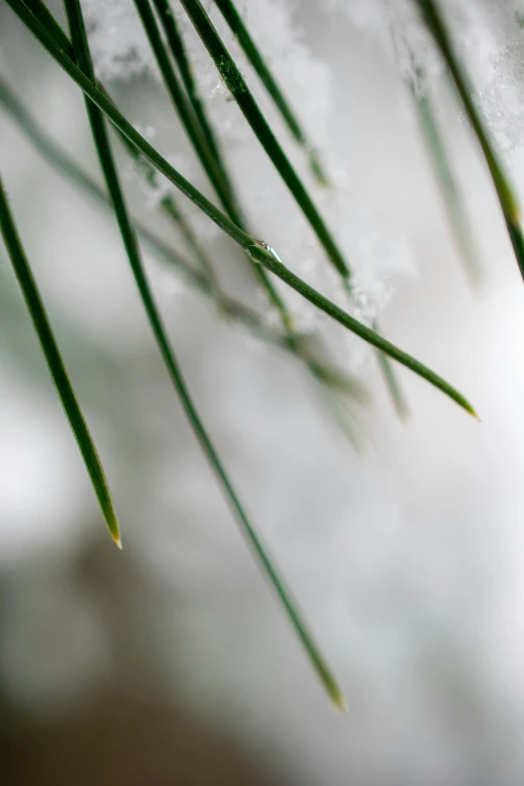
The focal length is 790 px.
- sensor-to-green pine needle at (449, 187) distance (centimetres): 6.8
